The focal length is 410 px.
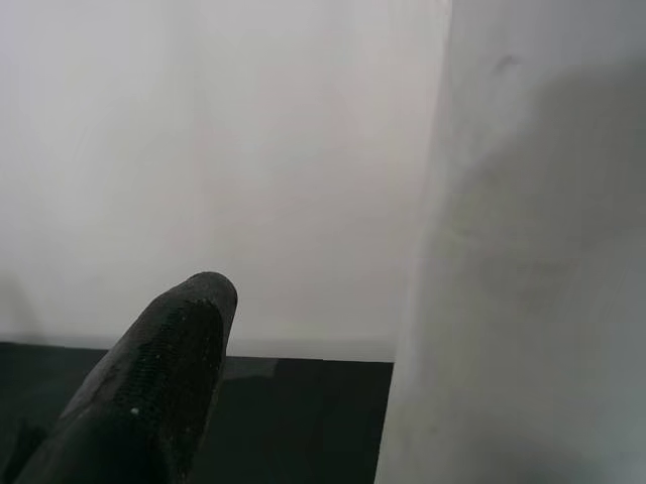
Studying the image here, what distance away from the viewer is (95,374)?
0.070m

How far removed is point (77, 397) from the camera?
6.6 cm

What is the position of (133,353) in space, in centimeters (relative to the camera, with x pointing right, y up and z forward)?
(-3.3, -1.9, 6.9)

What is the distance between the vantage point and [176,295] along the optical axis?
0.283ft

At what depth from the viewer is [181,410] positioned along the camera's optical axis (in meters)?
0.068

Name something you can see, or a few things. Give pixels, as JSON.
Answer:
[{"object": "leg", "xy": [535, 253]}]

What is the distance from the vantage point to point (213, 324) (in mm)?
84

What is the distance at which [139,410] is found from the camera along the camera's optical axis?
6.3cm

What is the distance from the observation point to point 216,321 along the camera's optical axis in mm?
86

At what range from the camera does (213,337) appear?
0.083 metres
